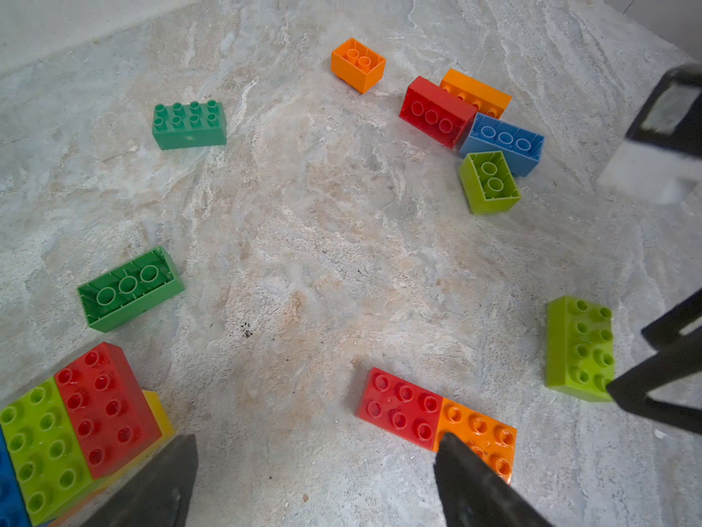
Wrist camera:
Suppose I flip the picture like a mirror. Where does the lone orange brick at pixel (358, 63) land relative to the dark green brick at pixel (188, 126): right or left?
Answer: Left
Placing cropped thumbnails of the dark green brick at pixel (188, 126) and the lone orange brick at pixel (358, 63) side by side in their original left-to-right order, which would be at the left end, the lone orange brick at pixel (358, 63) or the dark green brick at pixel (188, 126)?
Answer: The dark green brick
